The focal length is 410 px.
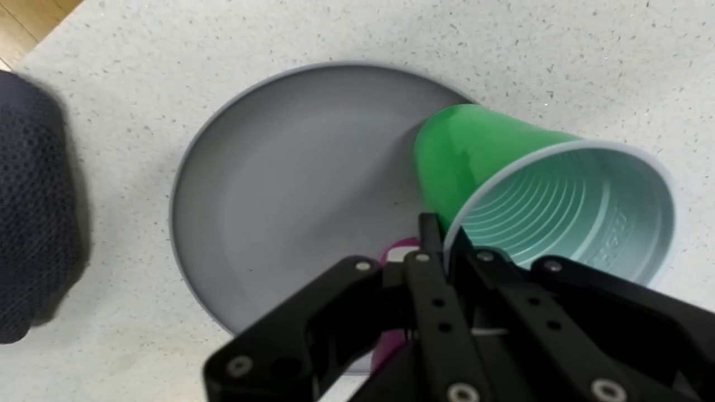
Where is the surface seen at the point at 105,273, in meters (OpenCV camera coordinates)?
(-0.206, 0.062, 0.328)

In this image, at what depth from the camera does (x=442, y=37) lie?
24.8cm

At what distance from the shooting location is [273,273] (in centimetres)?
32.6

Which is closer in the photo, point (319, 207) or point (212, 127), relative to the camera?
point (212, 127)

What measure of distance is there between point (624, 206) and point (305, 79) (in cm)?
18.5

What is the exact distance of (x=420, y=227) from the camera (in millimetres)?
155

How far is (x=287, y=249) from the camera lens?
316 mm

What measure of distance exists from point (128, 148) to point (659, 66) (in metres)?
0.35

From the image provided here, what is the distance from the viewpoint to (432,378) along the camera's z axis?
0.07 meters

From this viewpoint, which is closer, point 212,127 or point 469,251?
point 469,251

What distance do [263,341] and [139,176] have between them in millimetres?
246

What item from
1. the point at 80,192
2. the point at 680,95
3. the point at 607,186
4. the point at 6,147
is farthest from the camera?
the point at 80,192

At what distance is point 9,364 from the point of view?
0.37 m

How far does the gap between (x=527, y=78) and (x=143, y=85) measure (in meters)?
0.24

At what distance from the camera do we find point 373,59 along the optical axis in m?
0.25

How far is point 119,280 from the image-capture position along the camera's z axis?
0.33m

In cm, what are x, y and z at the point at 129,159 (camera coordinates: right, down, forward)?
(-16.1, -2.6, 28.3)
